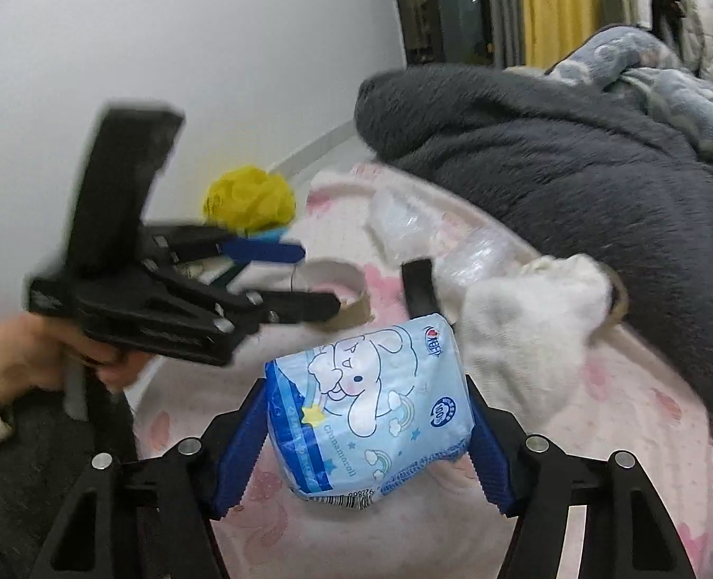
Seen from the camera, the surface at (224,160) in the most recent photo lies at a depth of 45 inches.
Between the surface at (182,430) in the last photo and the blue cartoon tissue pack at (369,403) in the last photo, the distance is 6 inches.
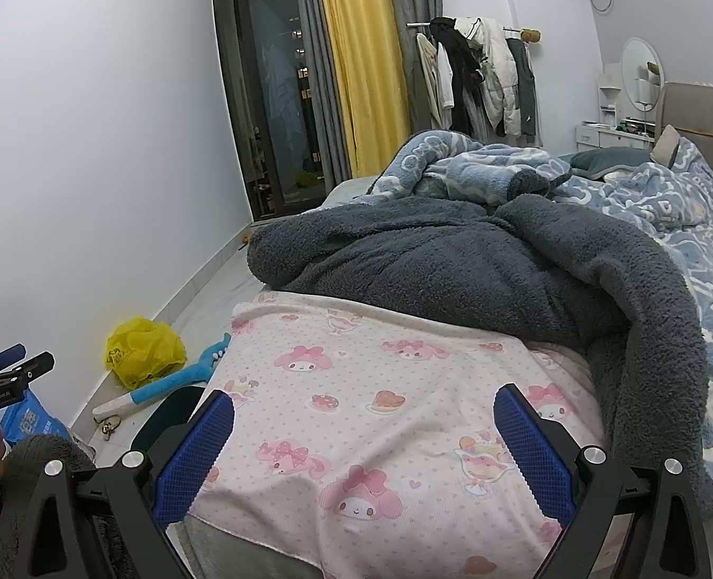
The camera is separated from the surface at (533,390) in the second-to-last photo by 4 inches.
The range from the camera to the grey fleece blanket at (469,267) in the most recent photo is 15 inches.
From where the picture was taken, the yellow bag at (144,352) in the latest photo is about 40 inches away.
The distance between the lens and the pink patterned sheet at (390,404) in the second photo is 12 inches.
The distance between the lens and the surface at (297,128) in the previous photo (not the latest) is 55 inches.
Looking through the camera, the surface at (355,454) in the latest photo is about 10 inches away.
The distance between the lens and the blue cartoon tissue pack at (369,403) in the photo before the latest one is 4 inches.
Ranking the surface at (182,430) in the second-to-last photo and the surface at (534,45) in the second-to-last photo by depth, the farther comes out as the surface at (534,45) in the second-to-last photo.
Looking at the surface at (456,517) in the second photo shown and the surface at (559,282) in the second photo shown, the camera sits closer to the surface at (456,517) in the second photo shown.
